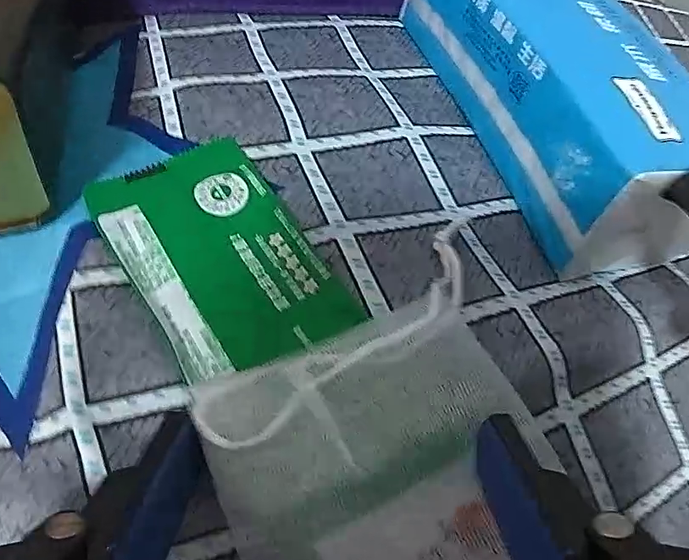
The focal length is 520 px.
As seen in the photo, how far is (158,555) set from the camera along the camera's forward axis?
0.081m

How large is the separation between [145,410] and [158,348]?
1.7cm

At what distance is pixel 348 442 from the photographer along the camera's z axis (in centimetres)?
11.8

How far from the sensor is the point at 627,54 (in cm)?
15.3

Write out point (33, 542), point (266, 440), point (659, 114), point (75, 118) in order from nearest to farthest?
1. point (33, 542)
2. point (266, 440)
3. point (659, 114)
4. point (75, 118)

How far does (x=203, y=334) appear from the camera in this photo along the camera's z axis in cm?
13.1

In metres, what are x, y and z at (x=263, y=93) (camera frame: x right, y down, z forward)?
(-0.031, -0.071, 0.189)

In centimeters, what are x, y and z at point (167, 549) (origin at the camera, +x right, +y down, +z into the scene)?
(-3.3, 5.1, 8.5)

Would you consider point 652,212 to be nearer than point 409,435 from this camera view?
No

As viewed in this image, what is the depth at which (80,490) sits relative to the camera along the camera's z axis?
0.341 feet

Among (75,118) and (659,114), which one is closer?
(659,114)

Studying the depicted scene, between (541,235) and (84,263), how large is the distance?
0.147m

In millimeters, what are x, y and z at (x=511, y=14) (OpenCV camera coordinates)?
(59, -93, 160)

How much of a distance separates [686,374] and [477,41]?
0.146 m

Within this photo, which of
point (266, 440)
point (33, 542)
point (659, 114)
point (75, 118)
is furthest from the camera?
point (75, 118)

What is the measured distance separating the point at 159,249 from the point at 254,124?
0.063 meters

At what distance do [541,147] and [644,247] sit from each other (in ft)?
0.175

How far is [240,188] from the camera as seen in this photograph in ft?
0.527

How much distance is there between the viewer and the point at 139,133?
0.551 ft

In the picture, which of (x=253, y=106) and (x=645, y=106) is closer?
(x=645, y=106)

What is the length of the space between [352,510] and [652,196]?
12.2 centimetres

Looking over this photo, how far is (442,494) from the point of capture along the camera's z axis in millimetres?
115

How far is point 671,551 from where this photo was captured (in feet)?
0.219
